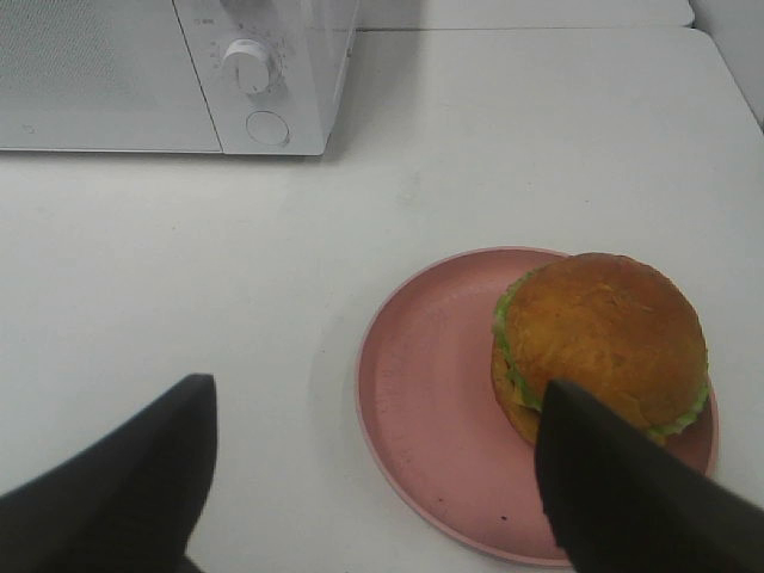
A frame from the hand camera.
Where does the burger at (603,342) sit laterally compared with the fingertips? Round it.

With respect to the gripper tips, the lateral displacement of the burger at (603,342) is 4 inches to the right.

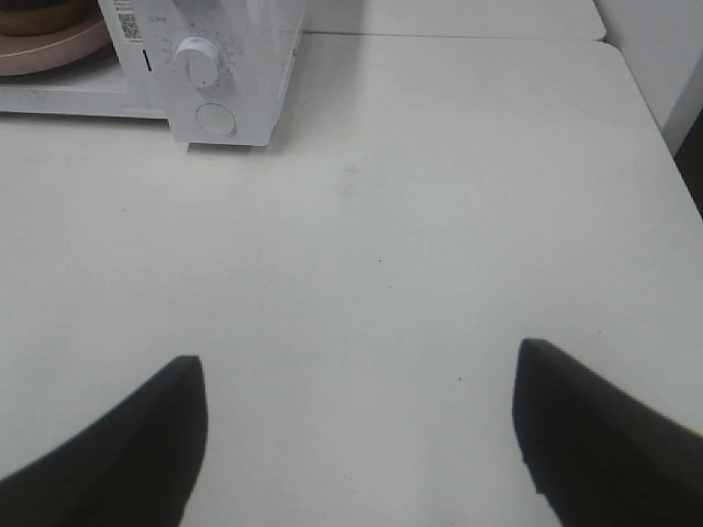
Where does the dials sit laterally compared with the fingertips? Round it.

With respect to the gripper tips, the lateral displacement of the dials is 4 inches to the left.

